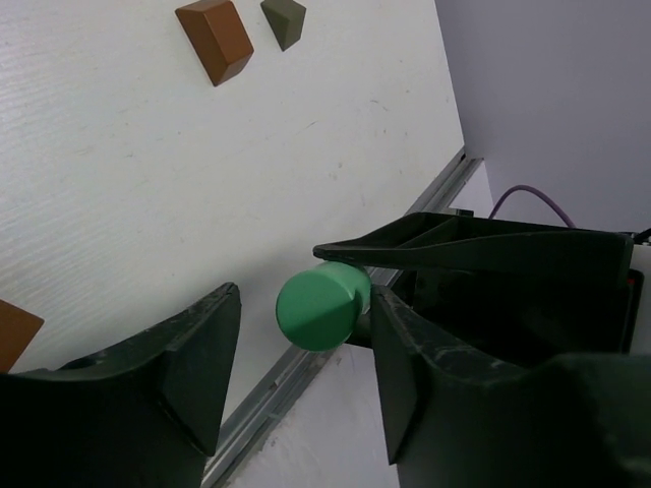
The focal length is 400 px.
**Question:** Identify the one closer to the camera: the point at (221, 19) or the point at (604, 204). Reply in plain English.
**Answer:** Of the point at (604, 204) and the point at (221, 19), the one nearer the lens is the point at (221, 19).

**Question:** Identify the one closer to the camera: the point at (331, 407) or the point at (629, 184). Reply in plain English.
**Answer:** Of the point at (629, 184) and the point at (331, 407), the one nearer the lens is the point at (331, 407).

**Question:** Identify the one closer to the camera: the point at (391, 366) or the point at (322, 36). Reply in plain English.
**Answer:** Of the point at (322, 36) and the point at (391, 366), the one nearer the lens is the point at (391, 366).

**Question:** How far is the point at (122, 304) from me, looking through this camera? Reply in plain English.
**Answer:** From the lens, the point at (122, 304) is about 9.4 in away.

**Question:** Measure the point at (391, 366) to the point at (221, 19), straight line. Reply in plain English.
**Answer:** The point at (391, 366) and the point at (221, 19) sit about 10.1 in from each other.

